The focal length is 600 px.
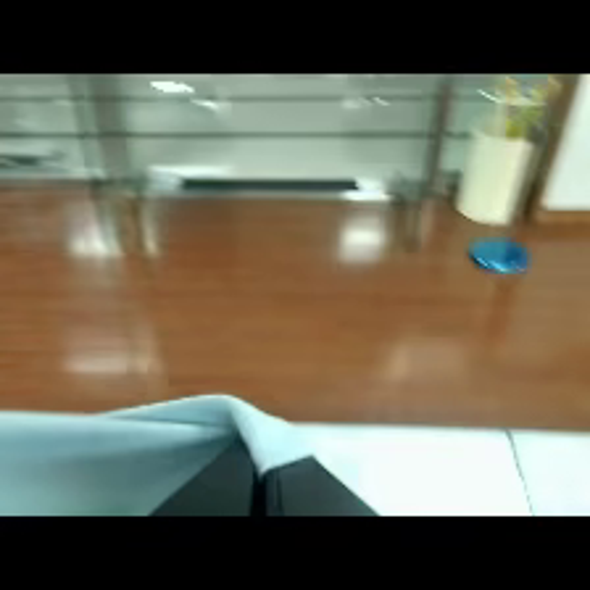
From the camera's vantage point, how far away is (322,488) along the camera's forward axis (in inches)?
5.80

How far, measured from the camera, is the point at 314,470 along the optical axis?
157 millimetres
